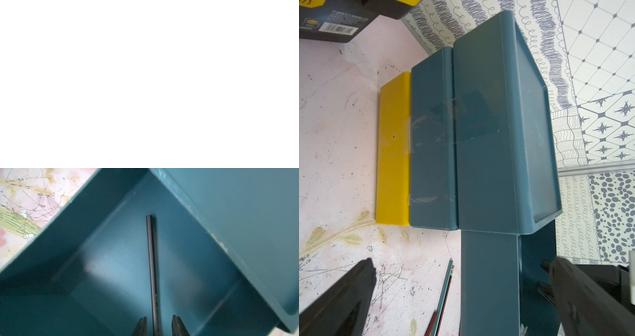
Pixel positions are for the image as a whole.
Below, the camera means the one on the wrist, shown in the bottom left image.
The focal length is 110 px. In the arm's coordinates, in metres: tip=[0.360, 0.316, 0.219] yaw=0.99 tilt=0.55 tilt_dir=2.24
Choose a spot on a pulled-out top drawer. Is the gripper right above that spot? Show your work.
Pulled-out top drawer: at (49, 257)
Going straight down, the gripper lands at: (152, 304)
Error right in the image ≈ -0.096 m
Error up in the image ≈ 0.050 m
Image right, in the arm's axes = (cos(yaw), sin(yaw)) = (cos(0.99), sin(0.99)) = (0.549, 0.836)
Image up, in the arm's axes = (-sin(yaw), cos(yaw)) = (-0.836, 0.549)
Move = error right × image right + error up × image up = -0.096 × (0.549, 0.836) + 0.050 × (-0.836, 0.549) = (-0.095, -0.053) m
Goal = tip + move = (0.360, 0.316) + (-0.095, -0.053) = (0.265, 0.263) m
Length of the move = √((-0.095)² + (-0.053)²) = 0.109 m
Lined up (within 0.02 m)? 0.109 ≥ 0.02, so no
